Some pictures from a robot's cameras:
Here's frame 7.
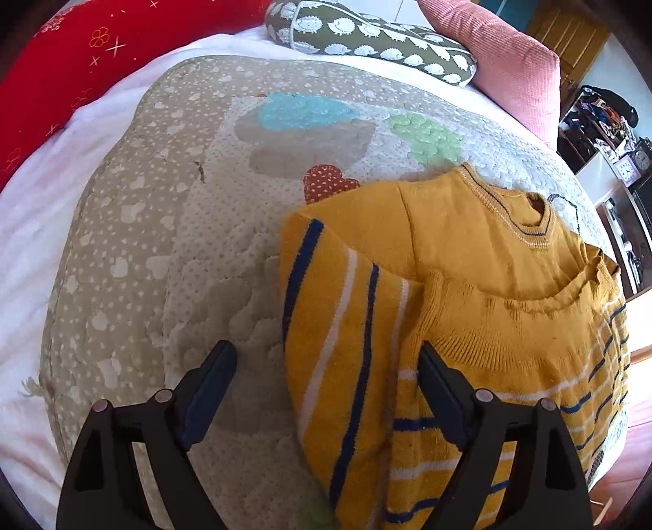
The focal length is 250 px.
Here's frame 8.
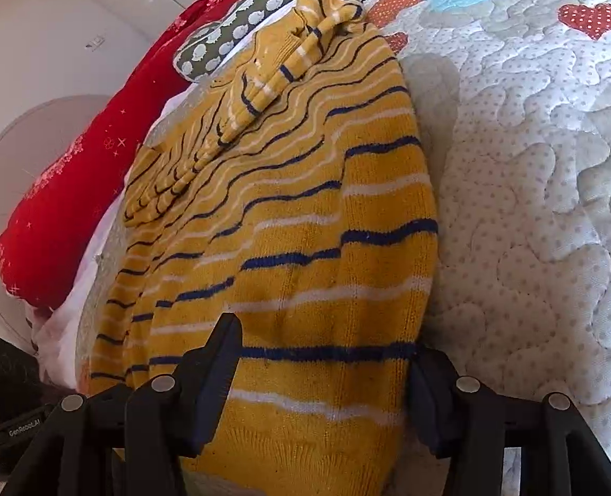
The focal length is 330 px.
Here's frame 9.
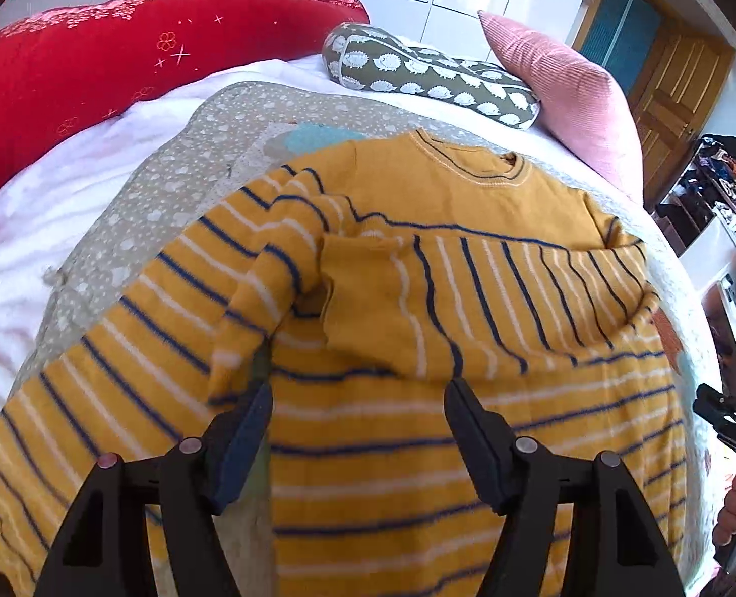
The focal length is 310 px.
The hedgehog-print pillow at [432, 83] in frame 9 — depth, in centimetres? 41.4cm
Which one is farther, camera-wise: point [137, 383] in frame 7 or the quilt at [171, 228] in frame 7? The quilt at [171, 228] in frame 7
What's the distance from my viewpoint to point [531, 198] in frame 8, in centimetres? 9.1cm
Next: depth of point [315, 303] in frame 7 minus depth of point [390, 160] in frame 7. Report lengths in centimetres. -9.2cm
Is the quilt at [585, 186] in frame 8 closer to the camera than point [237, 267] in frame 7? Yes
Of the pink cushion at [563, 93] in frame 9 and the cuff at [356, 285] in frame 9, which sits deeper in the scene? The pink cushion
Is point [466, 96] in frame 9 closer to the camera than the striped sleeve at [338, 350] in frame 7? No
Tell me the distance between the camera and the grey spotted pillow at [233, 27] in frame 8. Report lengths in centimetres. 59.5cm
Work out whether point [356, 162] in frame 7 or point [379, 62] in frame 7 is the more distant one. Point [379, 62] in frame 7
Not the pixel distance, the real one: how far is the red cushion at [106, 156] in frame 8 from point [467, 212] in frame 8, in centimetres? 88.1cm
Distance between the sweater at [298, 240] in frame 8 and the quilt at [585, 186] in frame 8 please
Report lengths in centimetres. 11.4cm
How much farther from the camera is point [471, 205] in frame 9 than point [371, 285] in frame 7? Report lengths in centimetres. 15.4cm
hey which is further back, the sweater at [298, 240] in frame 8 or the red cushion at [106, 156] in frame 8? The red cushion
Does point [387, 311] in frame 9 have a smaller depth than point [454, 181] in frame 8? No
